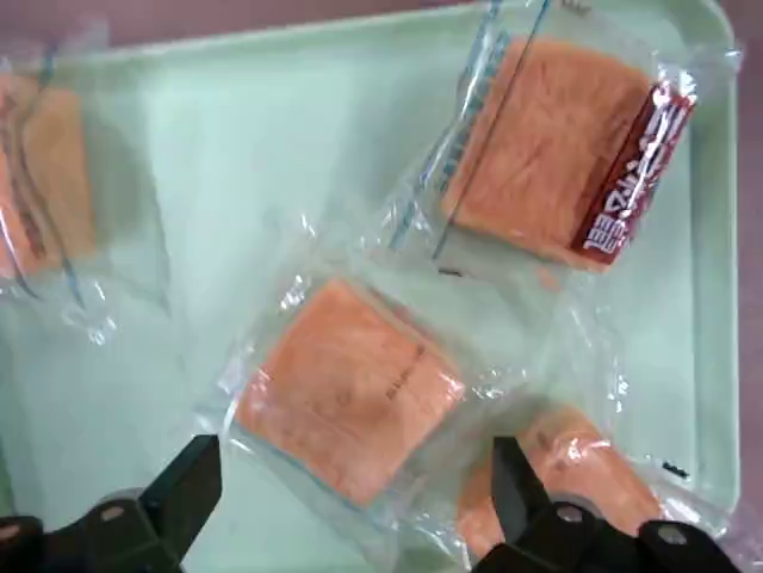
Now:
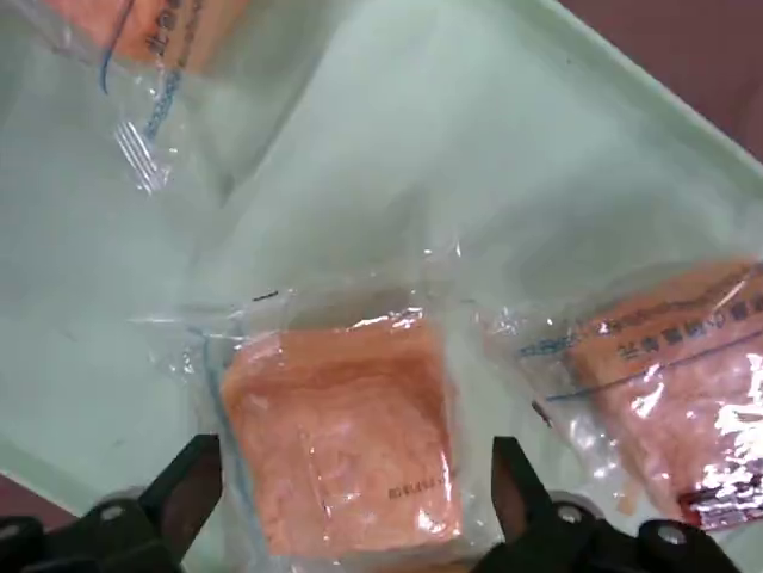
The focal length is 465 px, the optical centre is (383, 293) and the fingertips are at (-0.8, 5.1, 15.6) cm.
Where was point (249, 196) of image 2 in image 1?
[182, 295]
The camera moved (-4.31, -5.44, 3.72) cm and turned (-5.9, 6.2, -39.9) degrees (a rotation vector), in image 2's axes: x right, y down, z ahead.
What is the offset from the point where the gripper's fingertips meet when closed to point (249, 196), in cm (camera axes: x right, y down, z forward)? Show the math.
Match in image 1: (182, 295)
Lens distortion: small
With the camera's turn undone = (182, 295) rotated by (5.9, -6.2, 39.9) degrees = (185, 93)
Disparity in y = 93 - 196 = -103 px
Pixels from centre = 93 - 293 = -200 px
Depth = (focal length · move down - pixels from centre · move ahead) / disparity = (465 · (-5.44) - (-200) · 3.72) / (-103) = (-2529.6 - (-744)) / (-103) = -1785.6 / (-103) = 17.3 cm
Right of the camera = (x - centre x) · depth / focal length = (249 - 383) · 17.3 / 465 = -5.0 cm
Down from the camera = (y - centre y) · depth / focal length = (196 - 293) · 17.3 / 465 = -3.6 cm
Offset = (right, down, depth) - fingertips = (-5.0, -3.6, 17.3) - (-0.8, 5.1, 15.6) = (-4.2, -8.7, 1.7) cm
If I closed now, would that point be between the fingertips? no
